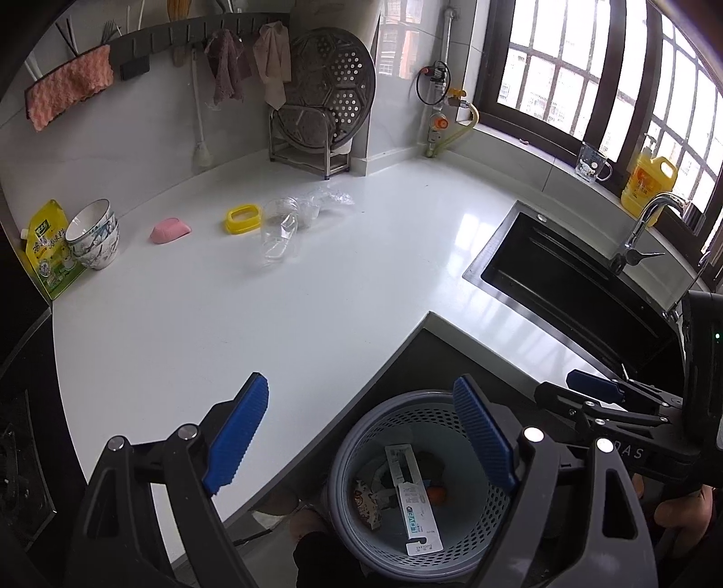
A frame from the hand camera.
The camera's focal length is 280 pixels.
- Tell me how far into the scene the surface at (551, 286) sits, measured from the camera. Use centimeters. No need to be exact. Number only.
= 64
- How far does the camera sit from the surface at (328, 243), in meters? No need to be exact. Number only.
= 0.43
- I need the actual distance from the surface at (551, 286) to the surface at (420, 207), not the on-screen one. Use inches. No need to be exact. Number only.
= 18
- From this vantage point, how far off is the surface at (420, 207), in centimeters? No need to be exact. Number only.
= 54
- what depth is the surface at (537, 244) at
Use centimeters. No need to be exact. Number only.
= 61
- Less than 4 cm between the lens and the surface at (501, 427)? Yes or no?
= no
